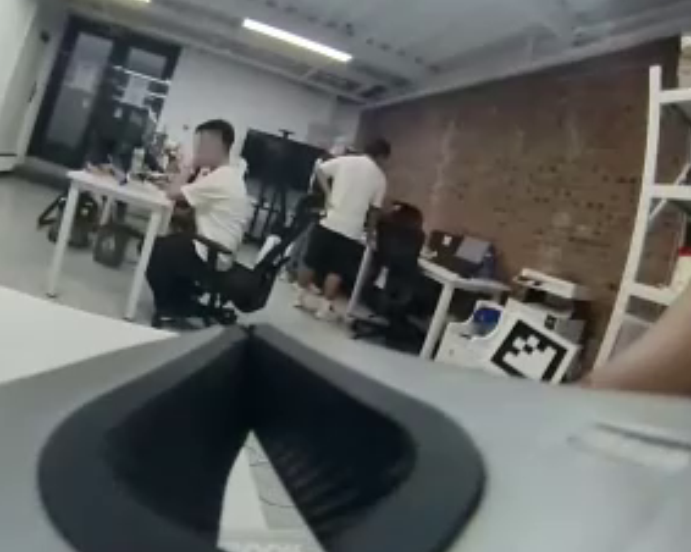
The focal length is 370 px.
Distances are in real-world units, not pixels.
(1) How distant is the spot at (479, 277) from the spot at (47, 150)? Tell me briefly.
Solution: Straight line: 464 cm.
(2) Please compare the spot at (91, 169) and the spot at (42, 84) and say which is nearer to the camera. Tell me briefly.
Solution: The spot at (91, 169) is closer to the camera.
(3) Which one is deeper in the image, the spot at (47, 150) or the spot at (184, 274)? Tell me briefly.
Solution: The spot at (47, 150) is deeper.
(4) Does the gap between the lens and the spot at (128, 23) exceed 180 cm? Yes or no?
Solution: yes
(5) How far is the spot at (479, 277) from me, looking through this camera? Tell me briefly.
Solution: Approximately 306 cm.
(6) So how far is the spot at (42, 84) from the spot at (91, 169)? Tell me briefly.
Solution: About 295 cm apart.
(7) In this photo, does the spot at (484, 157) lie less than 190 cm from the point the shot was taken from? Yes or no?
Solution: no
